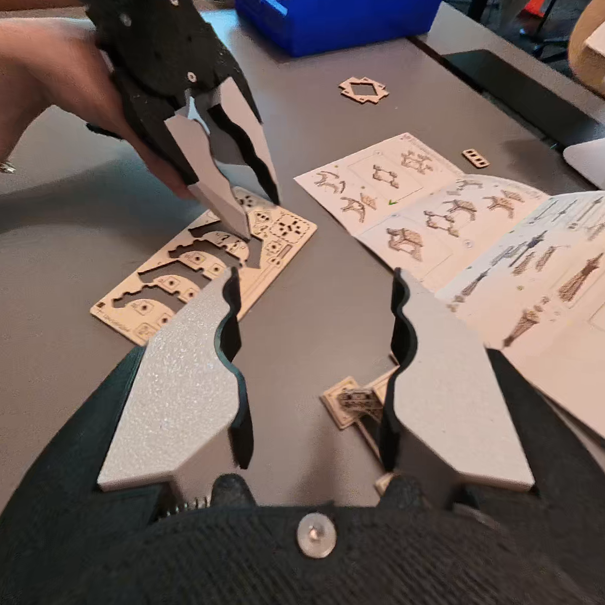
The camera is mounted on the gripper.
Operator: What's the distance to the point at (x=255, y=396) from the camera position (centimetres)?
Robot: 22.0 cm
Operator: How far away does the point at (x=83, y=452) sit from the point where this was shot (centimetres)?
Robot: 6.6 cm
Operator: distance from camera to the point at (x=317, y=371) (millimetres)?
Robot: 231 mm
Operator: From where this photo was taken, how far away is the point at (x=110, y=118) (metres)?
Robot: 0.230 m
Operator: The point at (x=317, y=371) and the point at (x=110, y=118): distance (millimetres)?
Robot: 218 mm
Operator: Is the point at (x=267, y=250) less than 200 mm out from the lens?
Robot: No
